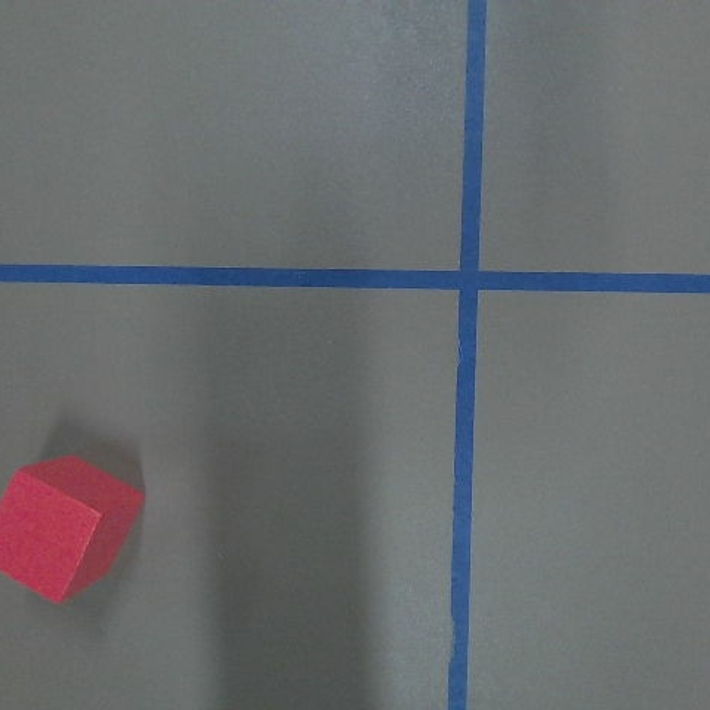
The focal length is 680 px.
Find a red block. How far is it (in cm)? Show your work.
Pixel: (64, 518)
Edges: (27, 585), (92, 465)
Span in the image = sqrt((92 - 27)^2 + (585 - 465)^2) = 136 px
Real span: about 6.8 cm
Distance from the camera = focal length * real span / span in the image = 680 * 6.8 / 136 = 34.0 cm
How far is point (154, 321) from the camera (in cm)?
38.2
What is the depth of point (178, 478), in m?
0.38
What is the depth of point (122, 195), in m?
0.38
